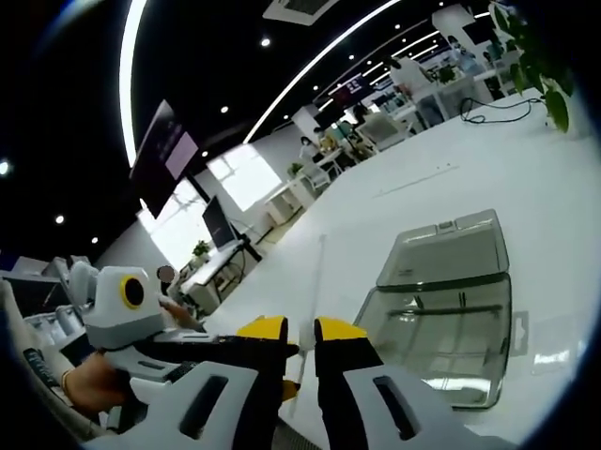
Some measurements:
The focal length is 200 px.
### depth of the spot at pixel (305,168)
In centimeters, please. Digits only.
363.4

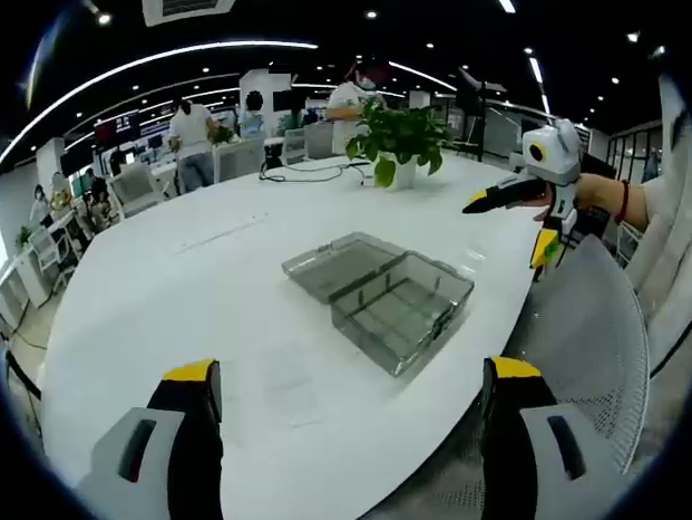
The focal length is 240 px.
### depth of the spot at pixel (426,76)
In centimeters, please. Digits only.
404.4

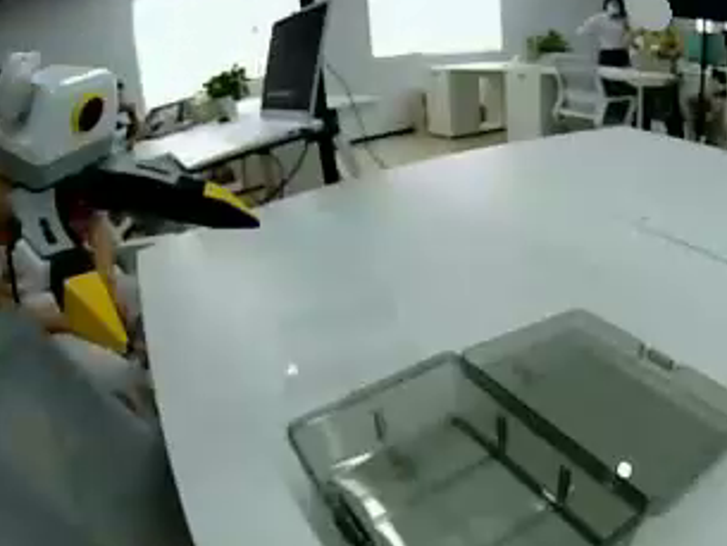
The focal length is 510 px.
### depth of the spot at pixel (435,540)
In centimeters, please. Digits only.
23.1

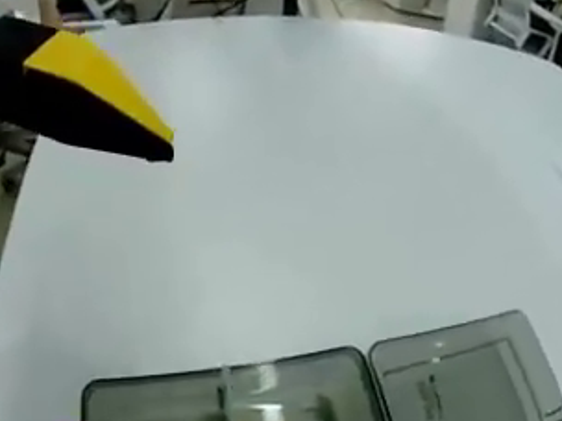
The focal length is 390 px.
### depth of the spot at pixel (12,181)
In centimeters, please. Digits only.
131.5

